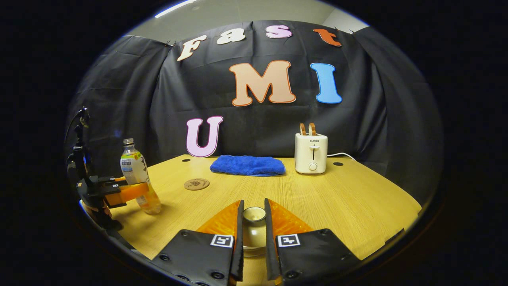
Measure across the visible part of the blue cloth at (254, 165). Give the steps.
Actual size ≈ 33.2 cm
Edges: (211, 163), (285, 168)
Size in pixels = √((285 - 211)² + (168 - 163)²) = 74 px
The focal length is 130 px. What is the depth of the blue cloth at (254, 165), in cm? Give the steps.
Distance = focal length × actual size / size in pixels = 130 × 33.2 / 74 = 58.3 cm
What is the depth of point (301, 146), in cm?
48.8
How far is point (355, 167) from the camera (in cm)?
49.4
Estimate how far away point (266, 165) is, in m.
0.534
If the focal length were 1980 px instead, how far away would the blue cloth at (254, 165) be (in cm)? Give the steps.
Distance = focal length × actual size / size in pixels = 1980 × 33.2 / 74 = 888.3 cm
